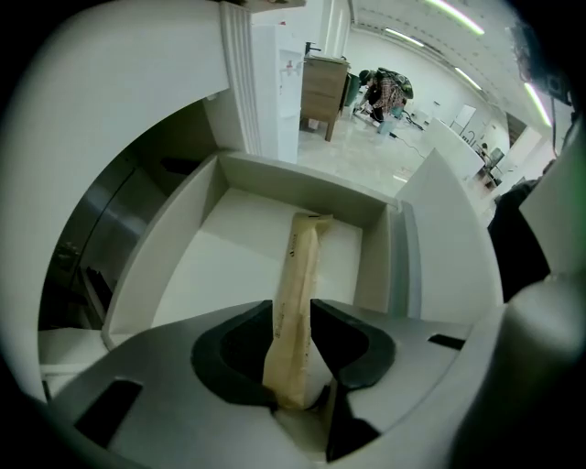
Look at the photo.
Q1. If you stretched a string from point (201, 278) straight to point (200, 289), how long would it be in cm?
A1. Roughly 1.3 centimeters

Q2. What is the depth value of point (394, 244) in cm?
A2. Roughly 11.2 centimeters

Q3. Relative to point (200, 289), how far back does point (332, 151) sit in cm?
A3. Roughly 108.2 centimeters

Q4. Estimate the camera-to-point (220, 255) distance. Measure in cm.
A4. Roughly 15.3 centimeters

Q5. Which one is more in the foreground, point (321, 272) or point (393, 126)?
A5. Point (321, 272)

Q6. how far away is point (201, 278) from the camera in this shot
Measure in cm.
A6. Roughly 13.9 centimeters

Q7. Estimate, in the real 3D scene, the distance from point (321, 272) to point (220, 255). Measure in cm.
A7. Roughly 12.2 centimeters

